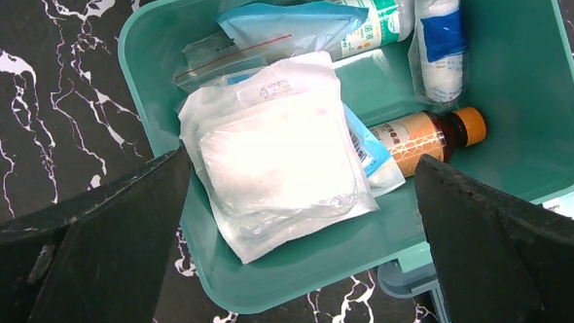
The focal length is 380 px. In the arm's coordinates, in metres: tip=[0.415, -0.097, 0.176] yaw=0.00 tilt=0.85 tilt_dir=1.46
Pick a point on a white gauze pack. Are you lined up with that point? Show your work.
White gauze pack: pixel (277, 157)
Going straight down, the gripper lands at: (287, 141)
Error right in the image ~ -0.005 m
Error up in the image ~ -0.008 m
Image right, in the arm's axes = (cos(yaw), sin(yaw)) = (cos(0.00), sin(0.00)) = (1.000, 0.000)
Image up, in the arm's axes = (-sin(yaw), cos(yaw)) = (0.000, 1.000)
Move = error right * image right + error up * image up = -0.005 * (1.000, 0.000) + (-0.008) * (0.000, 1.000) = (-0.005, -0.008) m
Goal = tip + move = (0.415, -0.097) + (-0.005, -0.008) = (0.410, -0.105) m
Length of the move = sqrt((-0.005)**2 + (-0.008)**2) = 0.009 m
Lined up (within 0.02 m)? 0.009 < 0.02, so yes
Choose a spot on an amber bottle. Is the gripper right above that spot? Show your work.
Amber bottle: pixel (428, 139)
Going straight down, the gripper lands at: (287, 141)
Error right in the image ~ 0.105 m
Error up in the image ~ -0.005 m
Image right, in the arm's axes = (cos(yaw), sin(yaw)) = (cos(0.00), sin(0.00)) = (1.000, 0.000)
Image up, in the arm's axes = (-sin(yaw), cos(yaw)) = (0.000, 1.000)
Move = error right * image right + error up * image up = 0.105 * (1.000, 0.000) + (-0.005) * (0.000, 1.000) = (0.105, -0.005) m
Goal = tip + move = (0.415, -0.097) + (0.105, -0.005) = (0.520, -0.102) m
Length of the move = sqrt(0.105**2 + (-0.005)**2) = 0.105 m
Lined up (within 0.02 m)? 0.105 >= 0.02, so no
